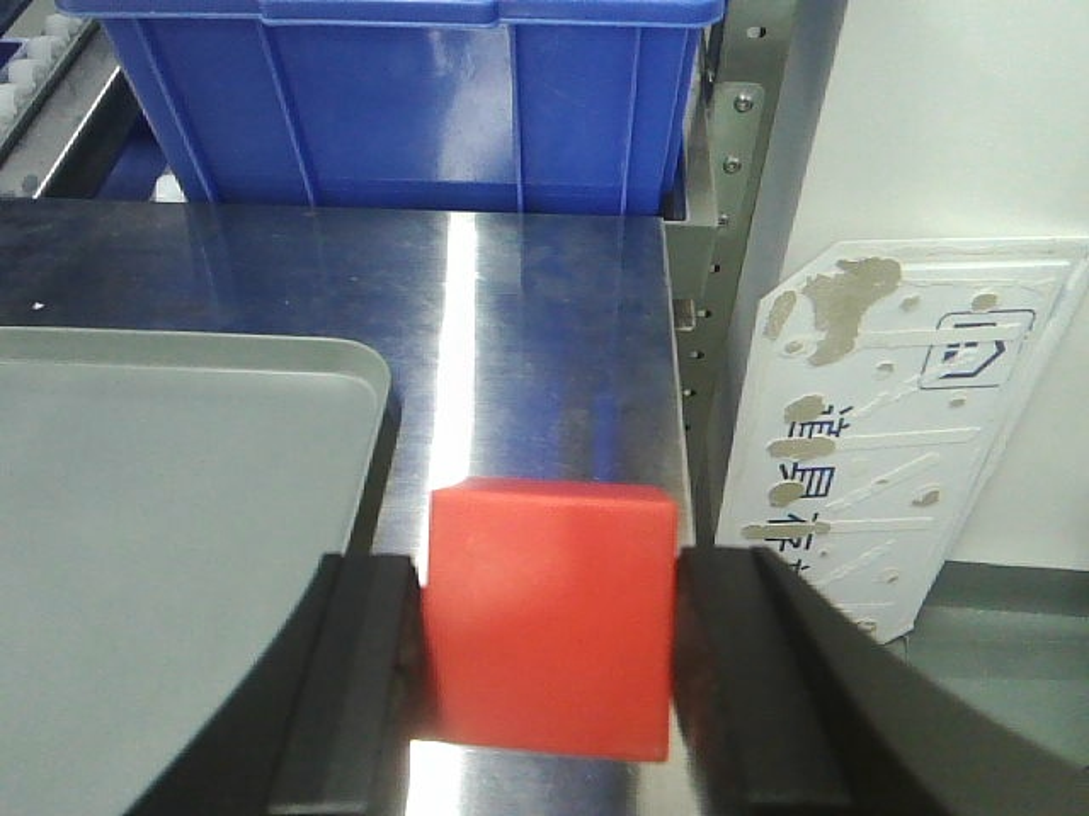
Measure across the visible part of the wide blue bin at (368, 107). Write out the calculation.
Actual size ≈ 32.0 cm
Edges: (143, 107), (683, 107)
Apparent size = 683 - 143 = 540 px
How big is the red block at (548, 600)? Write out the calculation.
Actual size ≈ 3.5 cm
Edges: (542, 750), (553, 482)
Apparent size = sqrt((553 - 542)^2 + (750 - 482)^2) = 268 px
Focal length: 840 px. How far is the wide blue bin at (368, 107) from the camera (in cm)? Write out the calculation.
Distance = focal length * actual size / apparent size = 840 * 32.0 / 540 = 49.8 cm
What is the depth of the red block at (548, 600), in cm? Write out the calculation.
Distance = focal length * actual size / apparent size = 840 * 3.5 / 268 = 11.0 cm
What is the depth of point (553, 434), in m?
0.400
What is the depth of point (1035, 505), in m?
1.079
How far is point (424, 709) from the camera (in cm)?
10.8
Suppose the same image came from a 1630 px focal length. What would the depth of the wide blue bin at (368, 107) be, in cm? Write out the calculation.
Distance = focal length * actual size / apparent size = 1630 * 32.0 / 540 = 96.6 cm
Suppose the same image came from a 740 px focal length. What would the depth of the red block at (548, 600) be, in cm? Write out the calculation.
Distance = focal length * actual size / apparent size = 740 * 3.5 / 268 = 9.7 cm
